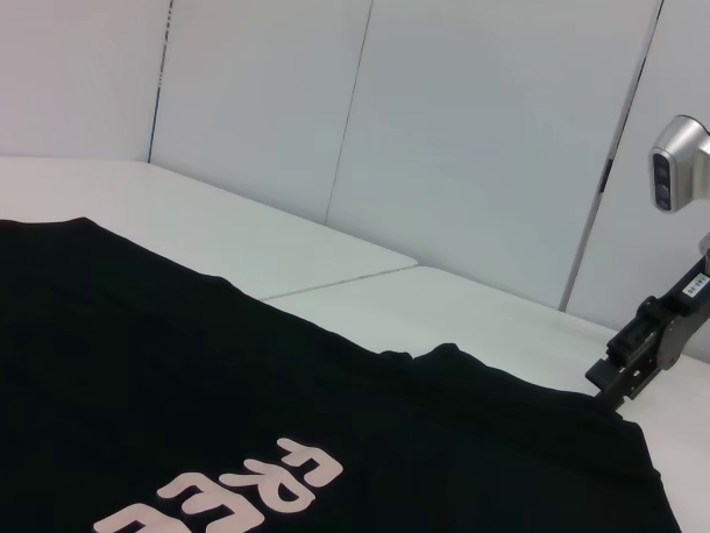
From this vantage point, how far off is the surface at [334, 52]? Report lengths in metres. It's 1.016 metres away.
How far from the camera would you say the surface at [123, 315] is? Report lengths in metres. It's roughly 0.560 metres from the lens.
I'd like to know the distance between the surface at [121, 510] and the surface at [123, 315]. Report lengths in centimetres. Close to 24.4 centimetres.
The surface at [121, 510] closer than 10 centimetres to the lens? no
